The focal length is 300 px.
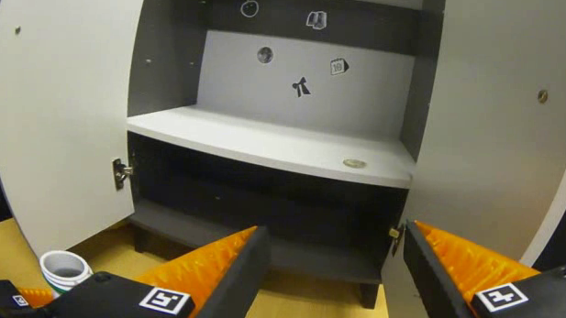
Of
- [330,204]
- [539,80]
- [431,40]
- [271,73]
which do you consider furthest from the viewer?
[330,204]

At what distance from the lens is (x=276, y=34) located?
1.927 feet

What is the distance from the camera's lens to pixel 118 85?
1.356 feet

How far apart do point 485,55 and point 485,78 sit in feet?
0.079

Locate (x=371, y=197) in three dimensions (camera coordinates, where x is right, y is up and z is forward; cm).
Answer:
(20.8, -11.2, 68.8)

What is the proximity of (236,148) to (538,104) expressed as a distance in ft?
1.265

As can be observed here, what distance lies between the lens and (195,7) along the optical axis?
0.537 meters

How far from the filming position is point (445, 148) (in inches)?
10.71

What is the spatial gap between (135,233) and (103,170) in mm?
250

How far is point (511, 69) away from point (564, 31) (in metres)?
0.064

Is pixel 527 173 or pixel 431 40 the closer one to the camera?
pixel 527 173

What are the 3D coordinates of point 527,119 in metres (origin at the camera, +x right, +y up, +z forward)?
(0.148, 0.019, 0.133)

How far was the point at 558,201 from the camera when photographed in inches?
3.99

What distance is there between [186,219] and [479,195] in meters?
0.531

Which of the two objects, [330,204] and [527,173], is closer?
[527,173]

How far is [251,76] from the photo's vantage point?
63.5 centimetres

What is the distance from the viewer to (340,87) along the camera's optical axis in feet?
1.969

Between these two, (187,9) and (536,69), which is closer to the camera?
(536,69)

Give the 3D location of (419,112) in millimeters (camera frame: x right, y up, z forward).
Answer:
(232, 84, 454)

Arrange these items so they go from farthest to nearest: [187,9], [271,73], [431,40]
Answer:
1. [271,73]
2. [187,9]
3. [431,40]

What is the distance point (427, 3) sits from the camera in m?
0.446

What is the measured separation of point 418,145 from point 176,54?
504 millimetres

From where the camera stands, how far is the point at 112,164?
45.0 cm
